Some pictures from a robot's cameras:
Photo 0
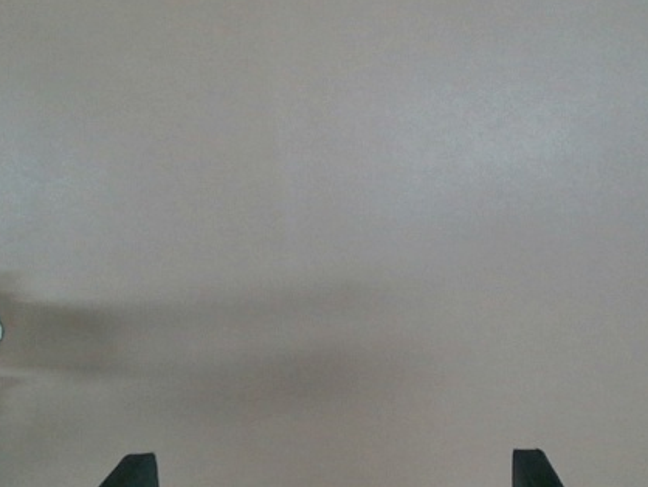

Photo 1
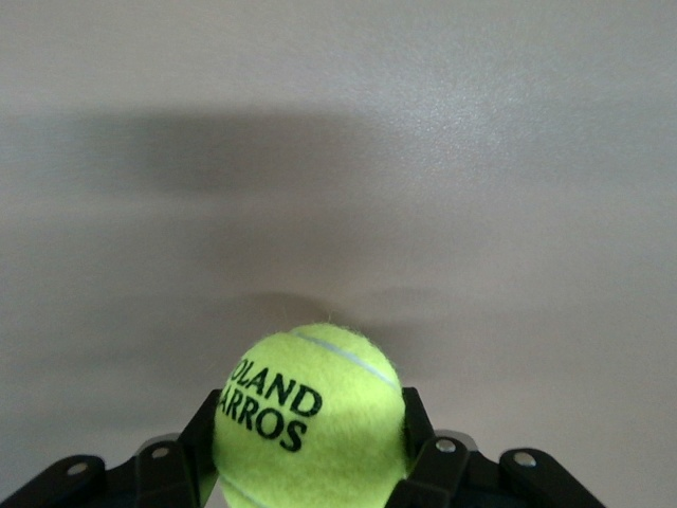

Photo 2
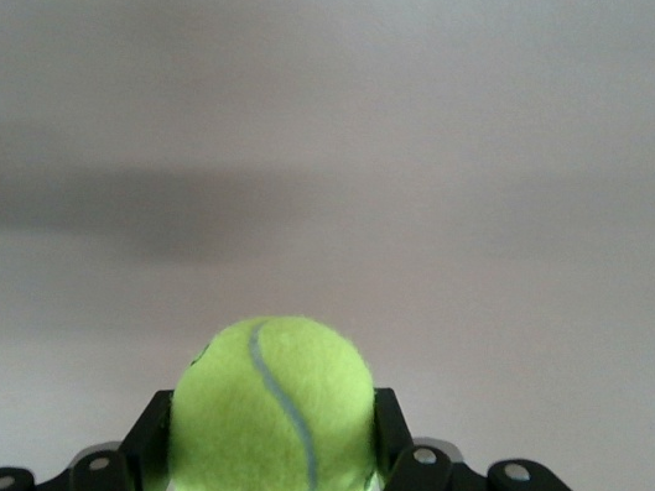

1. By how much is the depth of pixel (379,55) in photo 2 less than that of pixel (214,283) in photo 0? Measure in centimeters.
36.9
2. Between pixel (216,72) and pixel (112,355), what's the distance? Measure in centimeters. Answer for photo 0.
32.6
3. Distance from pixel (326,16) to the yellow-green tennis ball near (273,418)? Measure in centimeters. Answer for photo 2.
23.2
